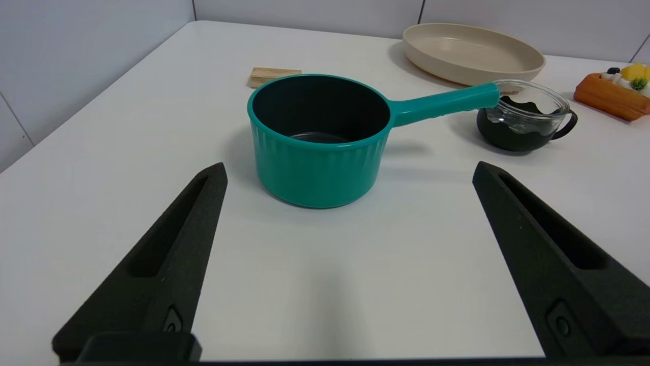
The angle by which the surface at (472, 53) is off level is 11 deg.
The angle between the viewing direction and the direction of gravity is 49 deg.
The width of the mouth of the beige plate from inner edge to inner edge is 195 millimeters.
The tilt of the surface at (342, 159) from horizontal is 88 deg.
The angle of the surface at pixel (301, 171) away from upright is 1 deg.
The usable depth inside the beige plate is 30 millimeters.
